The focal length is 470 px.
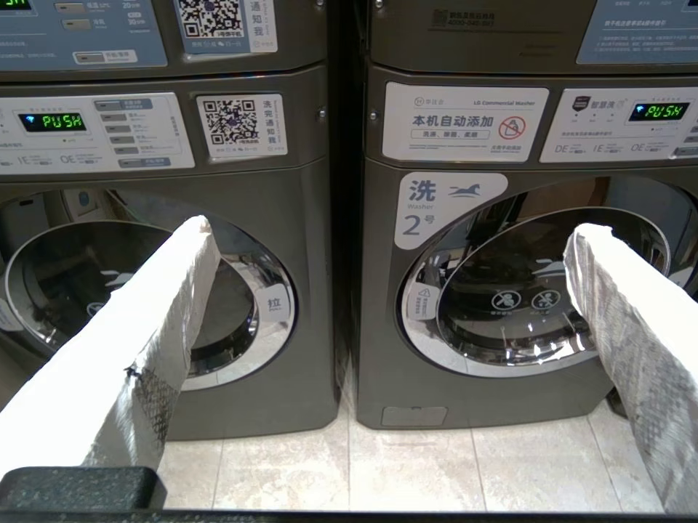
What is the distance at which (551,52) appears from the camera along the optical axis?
522mm

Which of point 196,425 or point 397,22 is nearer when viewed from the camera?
point 397,22

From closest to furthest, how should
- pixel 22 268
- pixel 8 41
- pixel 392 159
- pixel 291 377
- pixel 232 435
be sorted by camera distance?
pixel 8 41 < pixel 392 159 < pixel 22 268 < pixel 291 377 < pixel 232 435

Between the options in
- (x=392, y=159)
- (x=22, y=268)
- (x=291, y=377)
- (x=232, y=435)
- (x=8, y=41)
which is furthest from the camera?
(x=232, y=435)

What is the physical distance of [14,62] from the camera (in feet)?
1.65

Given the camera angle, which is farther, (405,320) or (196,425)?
(196,425)

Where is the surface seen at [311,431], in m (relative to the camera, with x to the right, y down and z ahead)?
(-0.097, 0.444, 1.248)

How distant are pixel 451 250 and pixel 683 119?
343 mm

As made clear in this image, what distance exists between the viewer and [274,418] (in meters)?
1.16

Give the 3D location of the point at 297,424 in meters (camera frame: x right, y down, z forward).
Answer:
(-0.127, 0.409, 1.200)

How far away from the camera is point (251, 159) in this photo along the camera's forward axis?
0.62 m

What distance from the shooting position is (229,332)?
2.936ft

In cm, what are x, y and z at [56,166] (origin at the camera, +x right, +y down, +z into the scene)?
(-36.2, -11.8, 59.5)

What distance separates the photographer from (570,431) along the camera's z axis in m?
1.26

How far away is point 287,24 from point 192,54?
106 millimetres

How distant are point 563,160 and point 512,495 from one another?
87.8cm

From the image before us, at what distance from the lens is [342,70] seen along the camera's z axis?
0.61 meters

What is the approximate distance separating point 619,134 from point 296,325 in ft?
1.95

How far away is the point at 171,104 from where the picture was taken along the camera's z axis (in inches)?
21.61

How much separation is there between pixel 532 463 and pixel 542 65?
3.337 feet

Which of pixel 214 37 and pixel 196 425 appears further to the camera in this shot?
pixel 196 425

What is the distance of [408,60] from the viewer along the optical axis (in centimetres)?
52.8

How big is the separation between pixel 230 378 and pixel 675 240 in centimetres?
84.8
